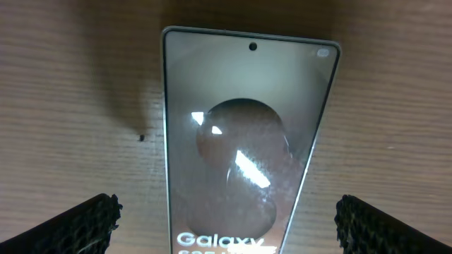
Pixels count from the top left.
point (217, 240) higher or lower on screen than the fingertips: Lower.
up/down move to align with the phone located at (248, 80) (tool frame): 5 cm up.
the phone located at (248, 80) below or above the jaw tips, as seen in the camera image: Above.
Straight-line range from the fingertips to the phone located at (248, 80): 6 cm.
